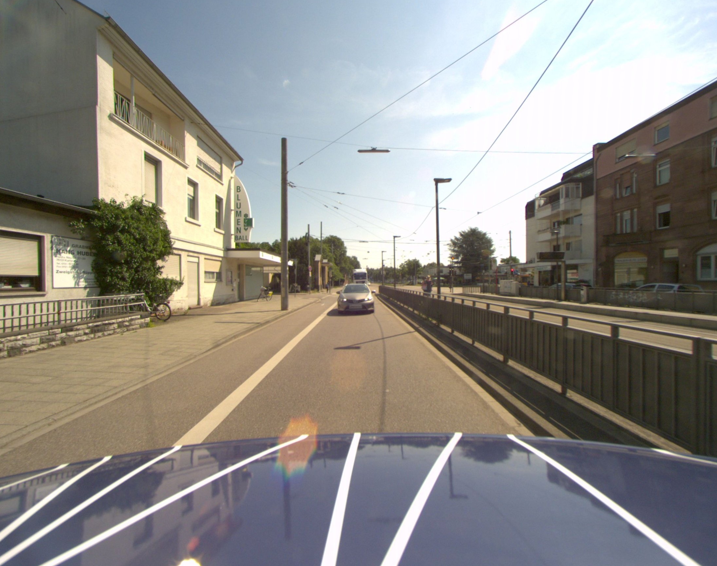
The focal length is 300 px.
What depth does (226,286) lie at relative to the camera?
19.1m

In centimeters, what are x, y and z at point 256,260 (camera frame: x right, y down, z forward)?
(-733, -164, 2141)

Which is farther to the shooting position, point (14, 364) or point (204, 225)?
point (204, 225)

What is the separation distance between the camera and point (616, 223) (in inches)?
1076

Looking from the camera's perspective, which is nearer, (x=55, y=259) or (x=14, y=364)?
(x=14, y=364)

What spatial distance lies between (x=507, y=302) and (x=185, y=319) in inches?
847

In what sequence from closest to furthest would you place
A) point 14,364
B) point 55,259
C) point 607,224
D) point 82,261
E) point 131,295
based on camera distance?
point 14,364 → point 55,259 → point 82,261 → point 131,295 → point 607,224

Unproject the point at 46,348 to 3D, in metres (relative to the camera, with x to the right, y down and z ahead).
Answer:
(-6.62, 1.38, 6.29)

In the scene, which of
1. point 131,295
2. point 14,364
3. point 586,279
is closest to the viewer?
point 14,364

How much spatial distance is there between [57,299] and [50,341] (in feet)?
9.58

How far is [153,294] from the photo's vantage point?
1214cm

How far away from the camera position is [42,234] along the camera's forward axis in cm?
806

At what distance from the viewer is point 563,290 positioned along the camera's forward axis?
19786 millimetres

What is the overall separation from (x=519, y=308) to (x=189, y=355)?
1794 centimetres

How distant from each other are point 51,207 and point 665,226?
37.1 meters

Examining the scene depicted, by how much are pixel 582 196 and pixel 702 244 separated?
12.6 metres

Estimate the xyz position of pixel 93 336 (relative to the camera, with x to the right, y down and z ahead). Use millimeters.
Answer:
(-6603, 1339, 7393)

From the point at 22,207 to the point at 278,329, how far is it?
286 inches

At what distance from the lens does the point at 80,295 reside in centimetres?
912

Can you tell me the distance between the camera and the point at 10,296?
7384 millimetres

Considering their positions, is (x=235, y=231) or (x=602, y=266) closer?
(x=235, y=231)

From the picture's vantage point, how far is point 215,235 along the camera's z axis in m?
17.7

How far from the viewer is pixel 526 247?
136 ft
